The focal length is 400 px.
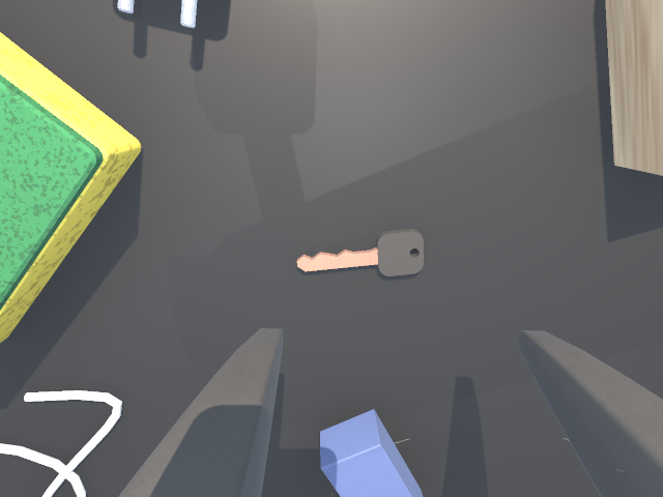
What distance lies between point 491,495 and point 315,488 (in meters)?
0.10

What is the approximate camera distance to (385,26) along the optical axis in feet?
0.46

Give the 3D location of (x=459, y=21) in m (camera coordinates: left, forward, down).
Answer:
(-0.045, 0.140, -0.079)

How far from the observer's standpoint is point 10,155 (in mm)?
116

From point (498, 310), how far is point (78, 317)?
18.6 cm

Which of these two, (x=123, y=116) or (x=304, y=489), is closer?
(x=123, y=116)

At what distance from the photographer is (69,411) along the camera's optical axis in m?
0.19

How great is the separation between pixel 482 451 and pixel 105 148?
0.22 metres

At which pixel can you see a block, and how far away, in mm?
(365,460), 179 mm

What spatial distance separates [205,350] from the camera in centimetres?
18.3

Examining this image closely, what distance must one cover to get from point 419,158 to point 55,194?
12.4 cm

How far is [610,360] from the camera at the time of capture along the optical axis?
0.19 m

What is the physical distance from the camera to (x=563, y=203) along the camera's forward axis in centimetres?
16.5

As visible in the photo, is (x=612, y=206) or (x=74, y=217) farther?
(x=612, y=206)

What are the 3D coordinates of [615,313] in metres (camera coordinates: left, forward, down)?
(-0.130, 0.184, 0.030)

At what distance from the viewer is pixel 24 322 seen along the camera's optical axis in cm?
17.5

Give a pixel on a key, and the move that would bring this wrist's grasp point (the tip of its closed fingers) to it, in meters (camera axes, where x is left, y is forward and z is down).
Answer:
(383, 255), offset (0.000, 0.039, -0.025)

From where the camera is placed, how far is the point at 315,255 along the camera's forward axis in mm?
169
